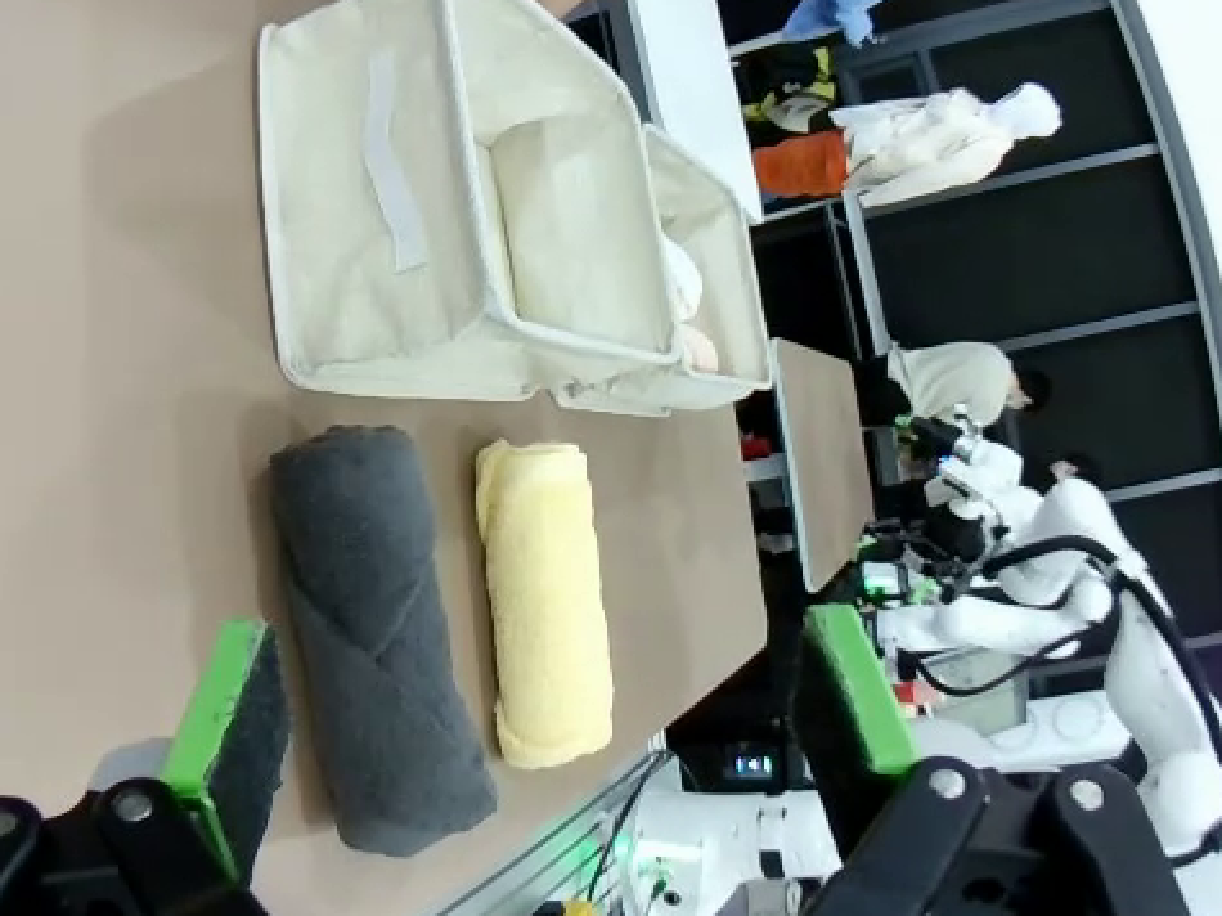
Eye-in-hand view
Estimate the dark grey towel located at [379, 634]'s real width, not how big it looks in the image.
74 mm.

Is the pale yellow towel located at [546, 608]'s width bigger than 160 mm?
No.

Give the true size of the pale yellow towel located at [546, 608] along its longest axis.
209 mm.

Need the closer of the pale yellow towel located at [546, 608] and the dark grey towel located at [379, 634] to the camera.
The dark grey towel.

